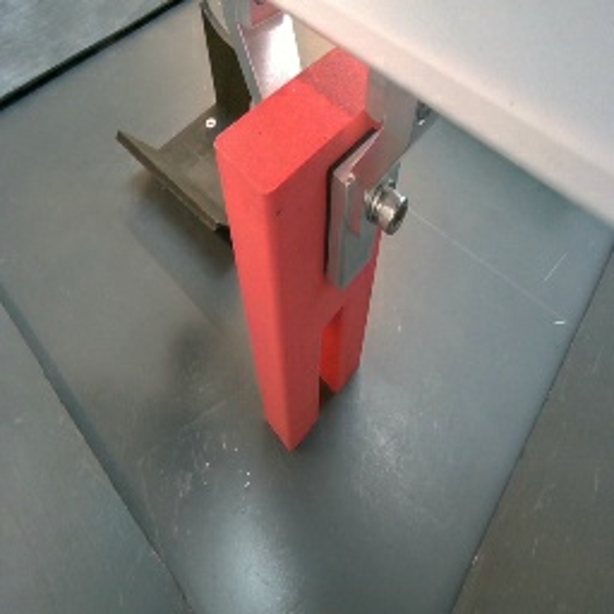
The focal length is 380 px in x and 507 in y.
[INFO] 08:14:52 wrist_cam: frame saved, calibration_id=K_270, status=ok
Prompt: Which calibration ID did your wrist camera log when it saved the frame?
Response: K_270

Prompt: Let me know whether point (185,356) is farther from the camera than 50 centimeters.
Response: Nope.

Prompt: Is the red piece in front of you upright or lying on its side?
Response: Upright

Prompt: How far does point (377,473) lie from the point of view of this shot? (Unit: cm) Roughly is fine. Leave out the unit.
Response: 21

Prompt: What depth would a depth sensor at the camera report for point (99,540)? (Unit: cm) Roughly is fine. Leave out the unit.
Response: 18

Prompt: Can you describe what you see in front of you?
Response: I see a red piece with a notch in its lower end, with a metal bracket and a bolt on its side. Behind it is a dark, angled metal part, and below is a grey surface with scratches and small specks. A pale, out-of-focus shape covers the upper right of the view.

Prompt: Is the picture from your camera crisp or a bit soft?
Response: A bit soft and grainy

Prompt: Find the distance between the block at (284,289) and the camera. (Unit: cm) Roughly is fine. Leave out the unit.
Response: 13

